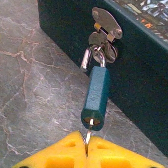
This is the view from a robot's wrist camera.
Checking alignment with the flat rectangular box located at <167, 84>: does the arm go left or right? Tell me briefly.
That's right.
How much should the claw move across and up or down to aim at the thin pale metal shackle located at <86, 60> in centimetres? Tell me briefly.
0.2 centimeters left and 3.2 centimeters up should do it.
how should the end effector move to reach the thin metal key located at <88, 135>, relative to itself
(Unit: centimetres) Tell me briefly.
Head 0.1 centimeters left, 0.8 centimeters up and 0.2 centimeters back.
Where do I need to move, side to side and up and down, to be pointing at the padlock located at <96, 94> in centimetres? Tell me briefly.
Jog 0.3 centimeters right and 2.5 centimeters up.
